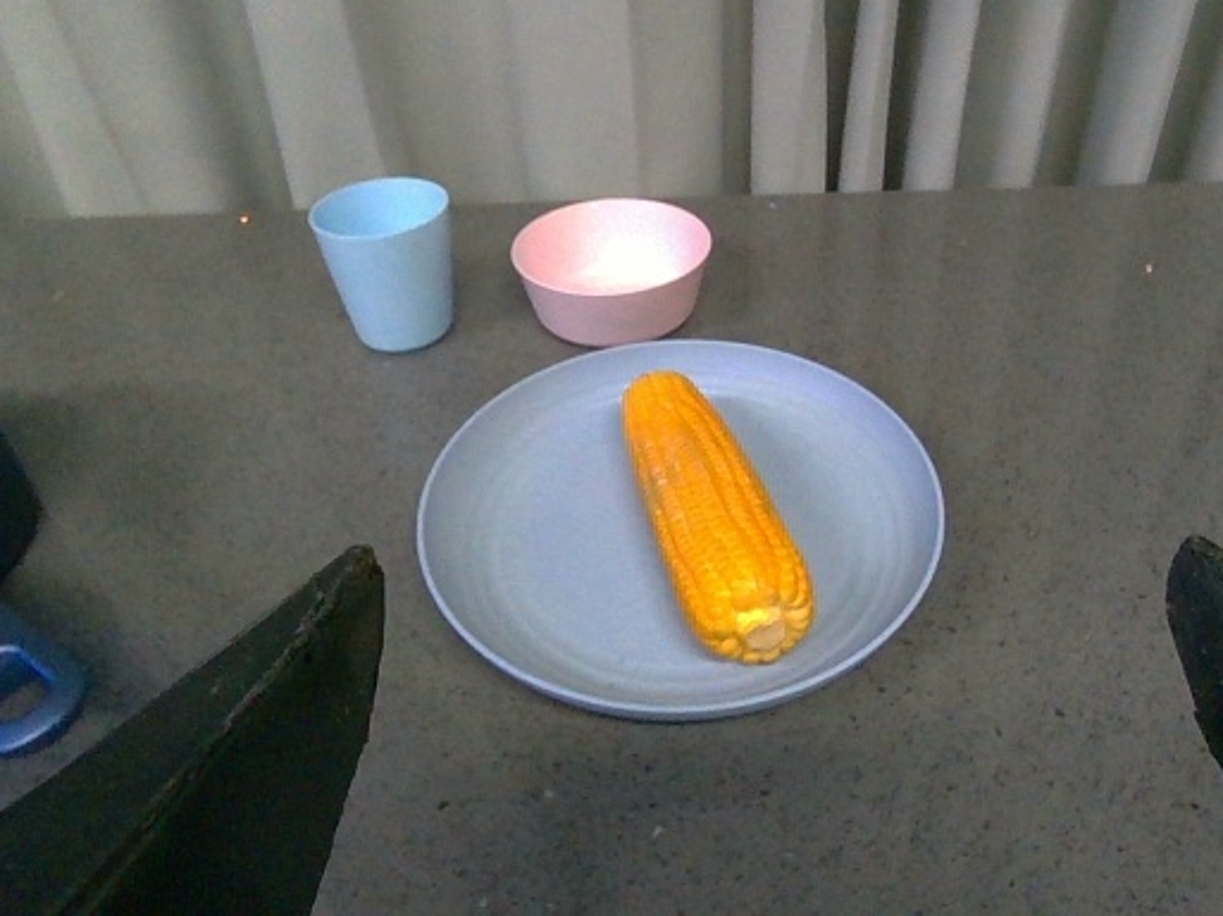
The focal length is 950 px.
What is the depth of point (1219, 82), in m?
0.70
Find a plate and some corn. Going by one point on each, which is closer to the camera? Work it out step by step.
Plate: pixel (537, 547), depth ≈ 41.5 cm
Corn: pixel (733, 559), depth ≈ 35.1 cm
Compare the depths: 35.1 < 41.5
Closer: corn
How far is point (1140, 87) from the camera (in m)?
0.69
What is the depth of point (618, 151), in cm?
69.6
